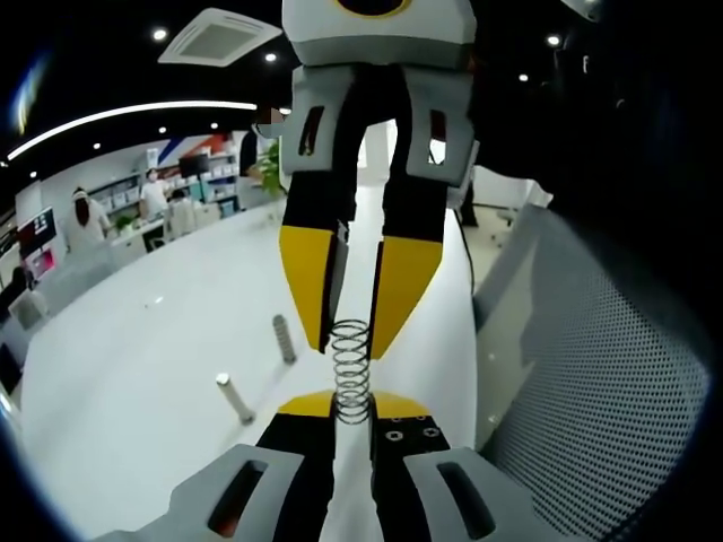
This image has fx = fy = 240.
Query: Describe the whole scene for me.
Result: Two grey and black grippers with yellow fingertips, one at the top and one at the bottom, are at either end of a metal spring over a white table. Two small cylindrical pieces stand on the table to the left, and a grey mesh surface is on the right. In the background there are people, shelves, a green plant and a dark ceiling with lights.
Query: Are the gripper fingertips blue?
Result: No, the fingertips are yellow.
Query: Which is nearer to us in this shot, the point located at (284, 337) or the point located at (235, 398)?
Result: point located at (235, 398)
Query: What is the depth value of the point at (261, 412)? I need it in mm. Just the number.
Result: 185
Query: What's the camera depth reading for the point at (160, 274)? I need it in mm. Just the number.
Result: 517
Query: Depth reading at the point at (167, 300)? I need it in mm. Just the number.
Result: 382
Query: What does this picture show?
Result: Two grippers with yellow fingertips meet at a metal coil spring above a white table in an office-like room.
